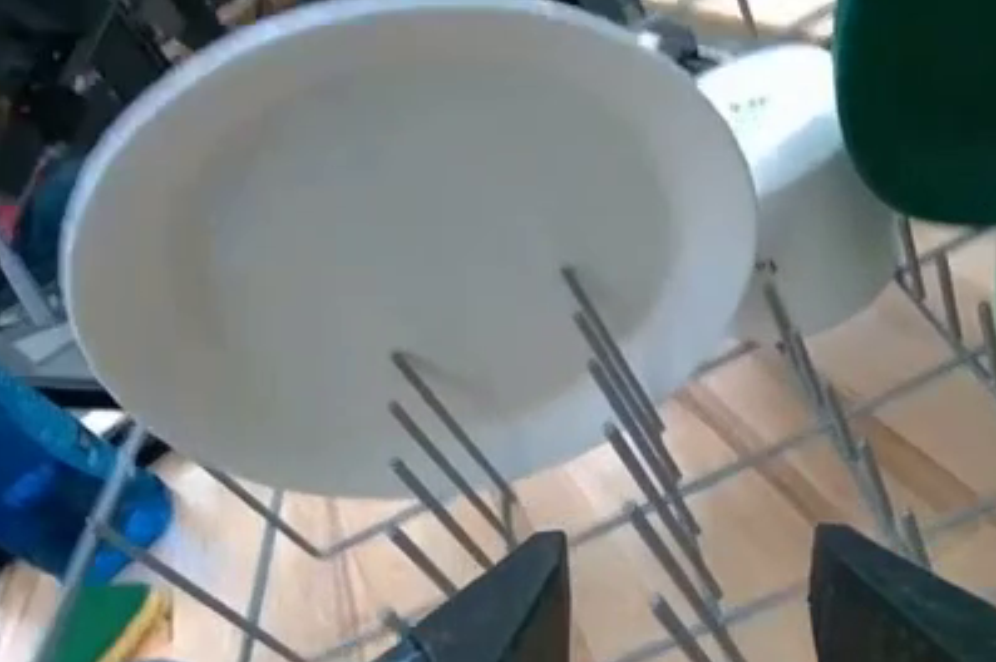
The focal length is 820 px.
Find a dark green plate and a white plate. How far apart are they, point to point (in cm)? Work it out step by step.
Dark green plate: pixel (944, 46), depth ≈ 25.1 cm
White plate: pixel (407, 149), depth ≈ 24.8 cm
Offset in the image plane ≈ 16.9 cm
Depth offset = 25.1 - 24.8 = 0.3 cm
Straight-line distance = √(offset in the image plane² + depth offset²) = √(16.9² + 0.3²) = 16.9 cm
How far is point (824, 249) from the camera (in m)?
0.328
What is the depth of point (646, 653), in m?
0.344
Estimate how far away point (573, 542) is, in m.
0.405
